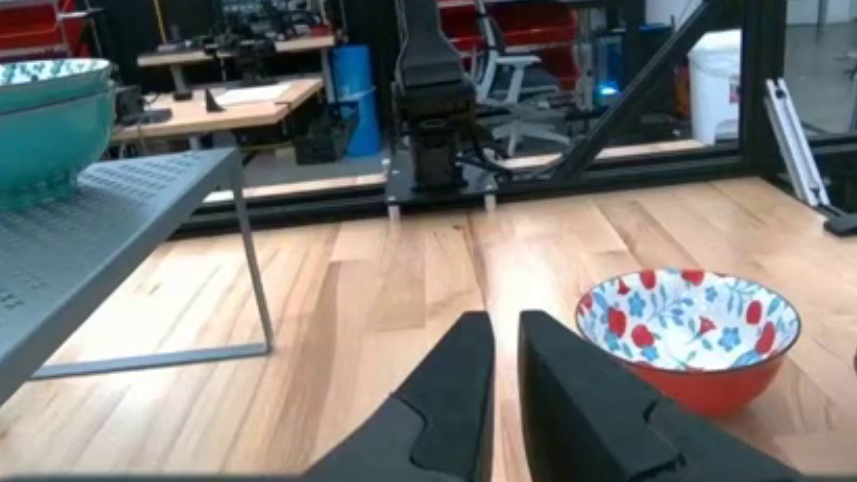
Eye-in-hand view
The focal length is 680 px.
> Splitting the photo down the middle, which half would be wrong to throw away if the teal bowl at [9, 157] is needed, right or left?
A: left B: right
A
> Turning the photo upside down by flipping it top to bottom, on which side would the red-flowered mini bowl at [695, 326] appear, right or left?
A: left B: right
B
